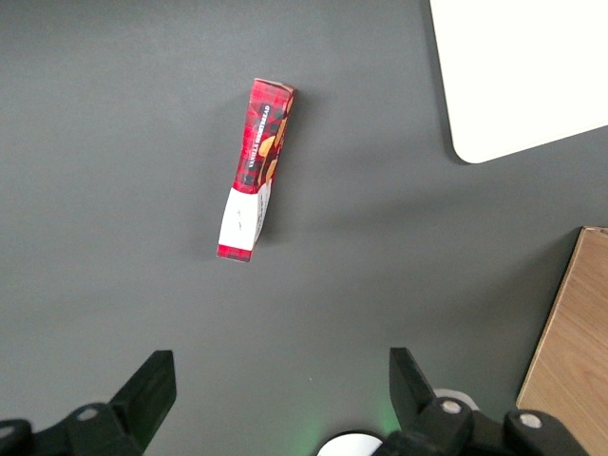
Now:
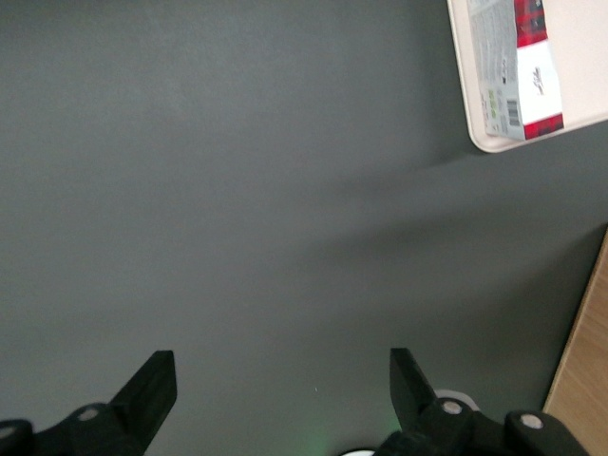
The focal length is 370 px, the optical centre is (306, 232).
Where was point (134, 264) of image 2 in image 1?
[139, 266]
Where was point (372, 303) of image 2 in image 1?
[362, 300]
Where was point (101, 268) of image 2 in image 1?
[108, 270]
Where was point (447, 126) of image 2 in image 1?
[433, 138]
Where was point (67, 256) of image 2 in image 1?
[76, 258]
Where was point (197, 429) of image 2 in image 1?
[200, 415]
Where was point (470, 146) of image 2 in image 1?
[454, 156]
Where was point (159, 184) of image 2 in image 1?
[161, 192]
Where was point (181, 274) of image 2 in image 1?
[184, 274]
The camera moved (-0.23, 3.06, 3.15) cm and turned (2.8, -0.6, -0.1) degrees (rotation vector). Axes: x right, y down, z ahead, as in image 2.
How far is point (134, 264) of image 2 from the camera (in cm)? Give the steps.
In image 1: (139, 266)
Lens distortion: small
With the camera's turn undone = (139, 266) rotated by (-2.8, 0.6, 0.1) degrees = (143, 284)
Shift in y = 284 − 264 = 20 px
Pixels from centre = 284 − 232 = 52 px
Depth = (focal length × move down − pixels from centre × move ahead) ÷ shift = (370 × 3.06 − 52 × 3.15) ÷ 20 = (1132.2 − 163.8) ÷ 20 = 968.4 ÷ 20 = 48.4 cm
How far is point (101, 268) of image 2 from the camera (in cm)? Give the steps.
In image 1: (108, 270)
Lens distortion: small
With the camera's turn undone = (108, 270) rotated by (-2.8, 0.6, 0.1) degrees = (112, 288)
Shift in y = 288 − 268 = 20 px
Pixels from centre = 288 − 232 = 56 px
Depth = (focal length × move down − pixels from centre × move ahead) ÷ shift = (370 × 3.06 − 56 × 3.15) ÷ 20 = (1132.2 − 176.4) ÷ 20 = 955.8 ÷ 20 = 47.8 cm
